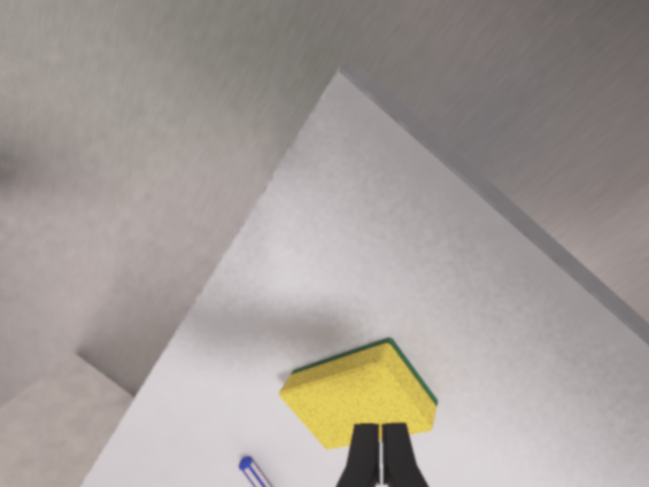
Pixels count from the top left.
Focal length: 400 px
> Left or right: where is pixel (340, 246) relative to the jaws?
I'd say left.
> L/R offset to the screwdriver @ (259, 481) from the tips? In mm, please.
Probably 130 millimeters left.
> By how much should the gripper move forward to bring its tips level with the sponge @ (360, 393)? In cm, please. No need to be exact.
Approximately 11 centimeters.
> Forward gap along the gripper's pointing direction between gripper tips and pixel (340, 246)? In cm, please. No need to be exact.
Around 12 centimeters to go.
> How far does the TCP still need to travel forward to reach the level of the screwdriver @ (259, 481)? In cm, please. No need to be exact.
The screwdriver @ (259, 481): 22 centimeters.
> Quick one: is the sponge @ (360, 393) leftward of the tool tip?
Yes
